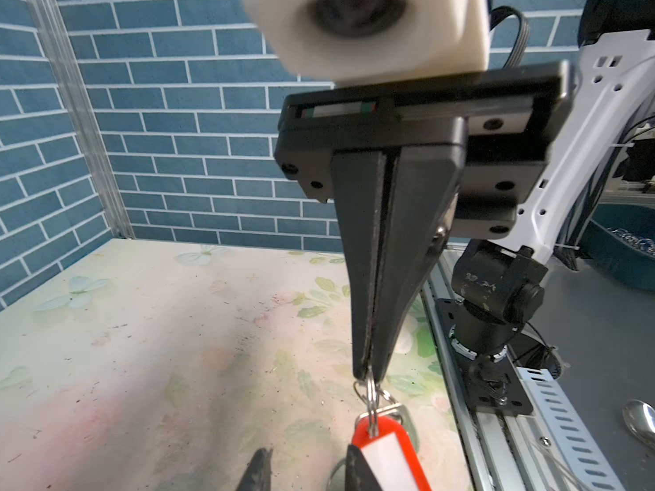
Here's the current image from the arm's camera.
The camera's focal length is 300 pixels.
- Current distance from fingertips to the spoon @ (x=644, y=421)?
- About 43.4 cm.
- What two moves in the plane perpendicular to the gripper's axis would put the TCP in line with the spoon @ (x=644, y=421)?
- Right: 36.2 cm and down: 17.9 cm.
